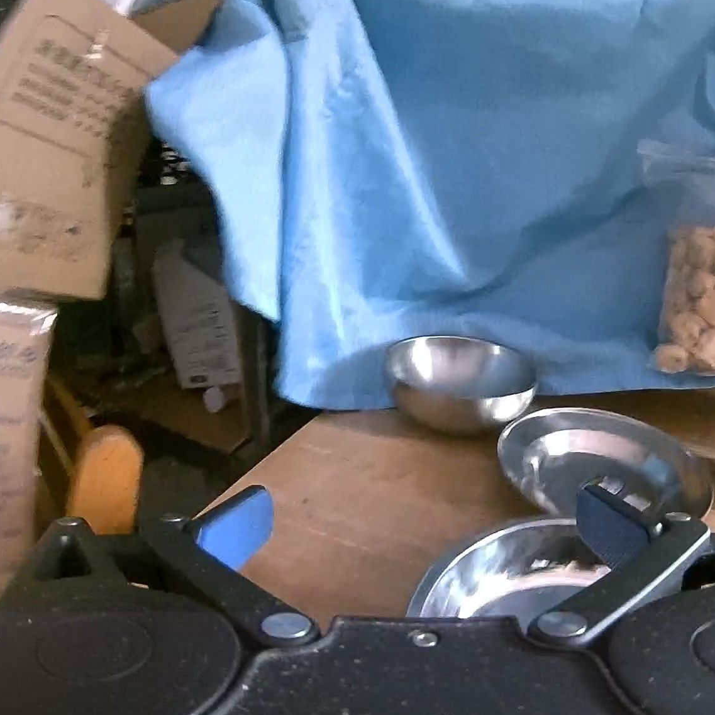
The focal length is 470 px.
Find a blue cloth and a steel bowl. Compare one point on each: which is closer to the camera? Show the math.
Blue cloth: at (414, 131), depth: about 36.4 cm
Steel bowl: at (466, 375), depth: about 40.4 cm
Compare the depths: 36.4 < 40.4
Closer: blue cloth
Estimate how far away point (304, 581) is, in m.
0.222
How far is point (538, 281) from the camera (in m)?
0.453
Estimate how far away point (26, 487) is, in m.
0.226
